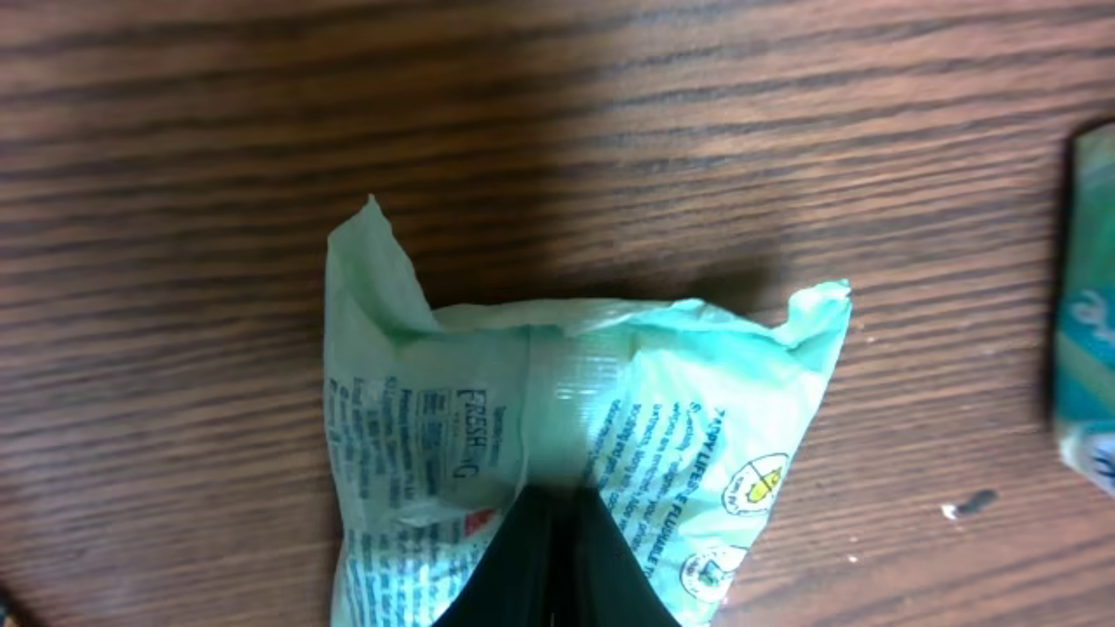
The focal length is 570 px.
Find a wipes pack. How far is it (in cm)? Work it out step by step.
Position in the image: (645, 399)
Edges: (324, 413), (814, 413)
Span in pixels = 814 - 324 = 490 px
Physical span ≈ 7.7 cm
Depth = focal length × physical span / span in pixels = 570 × 7.7 / 490 = 9.0 cm
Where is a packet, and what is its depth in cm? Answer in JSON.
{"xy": [1086, 319], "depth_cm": 10.1}
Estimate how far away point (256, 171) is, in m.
0.084
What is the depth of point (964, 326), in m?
0.109
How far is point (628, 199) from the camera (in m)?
0.091
